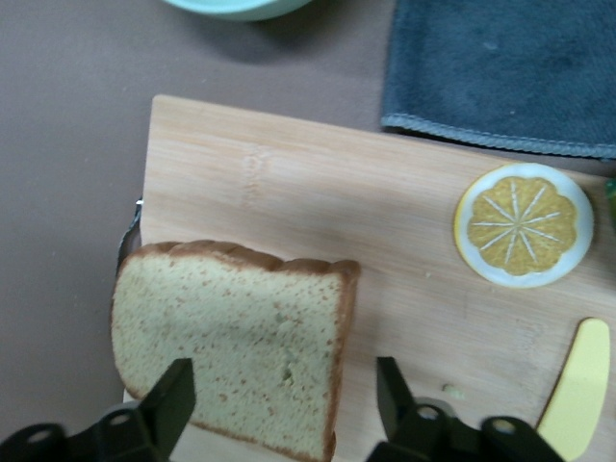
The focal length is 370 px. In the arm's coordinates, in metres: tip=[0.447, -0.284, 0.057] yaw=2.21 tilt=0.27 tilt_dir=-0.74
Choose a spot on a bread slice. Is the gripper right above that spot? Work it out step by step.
Bread slice: pixel (260, 321)
Going straight down, the gripper lands at: (305, 335)
Error right in the picture ~ -0.026 m
Error up in the picture ~ 0.005 m
Picture right, in the arm's axes = (cos(yaw), sin(yaw)) = (cos(2.21), sin(2.21)) = (-0.597, 0.803)
Picture up, in the arm's axes = (-sin(yaw), cos(yaw)) = (-0.803, -0.597)
Move = error right * picture right + error up * picture up = -0.026 * (-0.597, 0.803) + 0.005 * (-0.803, -0.597) = (0.012, -0.024) m
Target = tip + move = (0.447, -0.284) + (0.012, -0.024) = (0.459, -0.308) m
Distance to move = sqrt(0.012**2 + (-0.024)**2) = 0.027 m
Lined up (within 0.02 m)? 0.027 >= 0.02, so no
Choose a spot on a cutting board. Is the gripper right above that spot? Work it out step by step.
Cutting board: pixel (290, 188)
Going straight down, the gripper lands at: (305, 335)
Error right in the picture ~ -0.013 m
Error up in the picture ~ 0.076 m
Picture right, in the arm's axes = (cos(yaw), sin(yaw)) = (cos(2.21), sin(2.21)) = (-0.597, 0.803)
Picture up, in the arm's axes = (-sin(yaw), cos(yaw)) = (-0.803, -0.597)
Move = error right * picture right + error up * picture up = -0.013 * (-0.597, 0.803) + 0.076 * (-0.803, -0.597) = (-0.053, -0.056) m
Target = tip + move = (0.447, -0.284) + (-0.053, -0.056) = (0.394, -0.340) m
Distance to move = sqrt((-0.053)**2 + (-0.056)**2) = 0.077 m
Lined up (within 0.02 m)? 0.077 >= 0.02, so no
